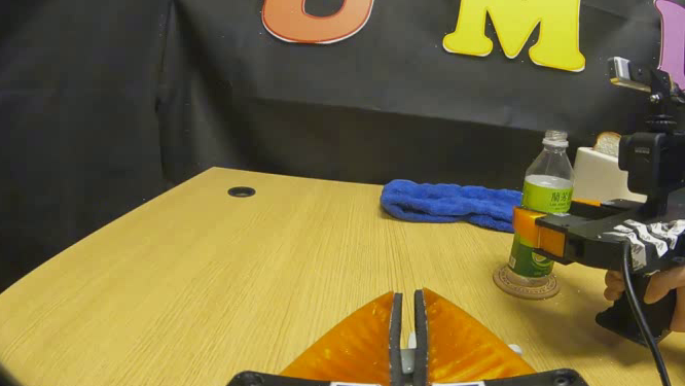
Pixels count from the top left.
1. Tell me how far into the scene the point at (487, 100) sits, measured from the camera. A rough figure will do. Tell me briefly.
It's 598 mm away.
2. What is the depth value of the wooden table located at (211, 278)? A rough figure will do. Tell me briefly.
I'd estimate 332 mm.
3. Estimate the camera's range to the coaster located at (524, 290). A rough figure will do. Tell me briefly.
Estimated at 321 mm.
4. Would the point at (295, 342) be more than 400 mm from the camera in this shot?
no
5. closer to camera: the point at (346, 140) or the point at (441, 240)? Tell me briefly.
The point at (441, 240).
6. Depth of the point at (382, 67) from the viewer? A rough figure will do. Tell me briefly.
It's about 634 mm away.
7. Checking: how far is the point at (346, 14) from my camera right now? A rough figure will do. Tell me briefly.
628 mm from the camera.
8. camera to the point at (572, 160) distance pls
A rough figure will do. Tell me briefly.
Looks like 580 mm.
